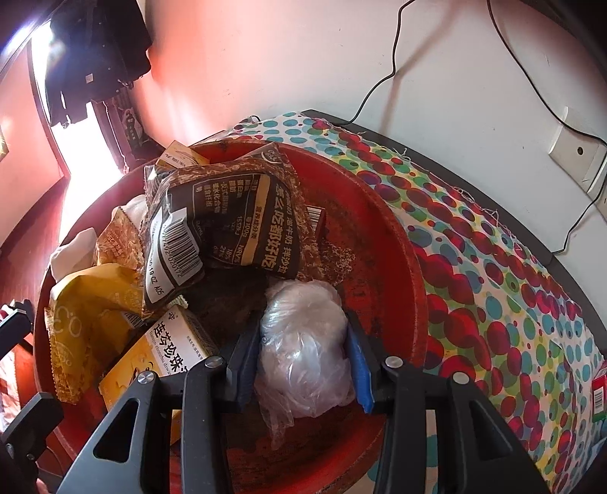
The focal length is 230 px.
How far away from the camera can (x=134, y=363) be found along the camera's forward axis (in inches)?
3.98

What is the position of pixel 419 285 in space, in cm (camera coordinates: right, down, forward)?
(7.1, 1.6, 13.1)

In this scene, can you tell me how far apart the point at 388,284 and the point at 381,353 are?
8.4cm

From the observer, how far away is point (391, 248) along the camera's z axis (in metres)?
0.155

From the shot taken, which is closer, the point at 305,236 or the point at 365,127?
the point at 305,236

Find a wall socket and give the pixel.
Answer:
(577, 156)

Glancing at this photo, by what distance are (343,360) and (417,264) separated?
8.2 centimetres

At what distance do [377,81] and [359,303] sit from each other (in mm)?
372

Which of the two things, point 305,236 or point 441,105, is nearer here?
point 305,236

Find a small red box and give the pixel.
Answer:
(599, 391)

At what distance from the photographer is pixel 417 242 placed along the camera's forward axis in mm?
197

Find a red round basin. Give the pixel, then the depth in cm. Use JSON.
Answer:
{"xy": [379, 213], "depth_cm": 16.3}

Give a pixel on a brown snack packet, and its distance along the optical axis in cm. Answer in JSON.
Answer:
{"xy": [228, 224], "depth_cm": 11.4}

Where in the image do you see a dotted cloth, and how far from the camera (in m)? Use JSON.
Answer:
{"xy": [493, 266], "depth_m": 0.184}

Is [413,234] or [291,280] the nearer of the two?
[291,280]

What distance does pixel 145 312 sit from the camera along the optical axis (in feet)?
0.349

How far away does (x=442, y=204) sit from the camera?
0.233 m

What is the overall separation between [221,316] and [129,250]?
8.8 centimetres

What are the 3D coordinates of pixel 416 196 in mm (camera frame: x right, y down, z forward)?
(129, -72, 237)

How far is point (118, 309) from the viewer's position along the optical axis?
0.111 meters

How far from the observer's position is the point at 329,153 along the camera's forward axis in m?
0.280

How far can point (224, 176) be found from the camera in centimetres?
11.1

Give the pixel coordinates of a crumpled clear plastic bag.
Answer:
(304, 342)
